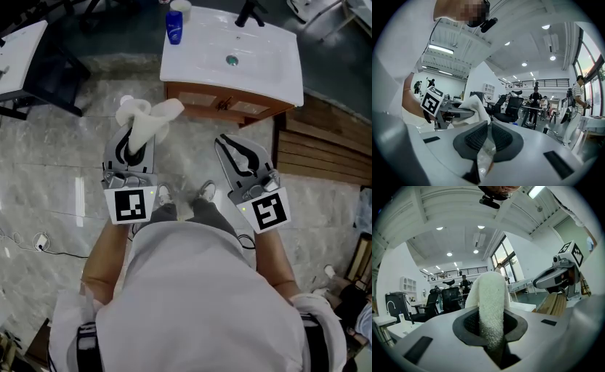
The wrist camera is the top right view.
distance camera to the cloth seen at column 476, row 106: 19.4 centimetres
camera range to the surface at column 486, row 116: 19.7 centimetres
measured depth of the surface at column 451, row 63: 303.0 centimetres
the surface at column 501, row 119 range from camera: 126.0 centimetres
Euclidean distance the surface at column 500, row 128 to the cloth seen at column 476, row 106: 13.3 centimetres
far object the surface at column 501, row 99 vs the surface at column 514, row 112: The surface at column 501, row 99
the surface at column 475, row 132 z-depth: 6.8 centimetres
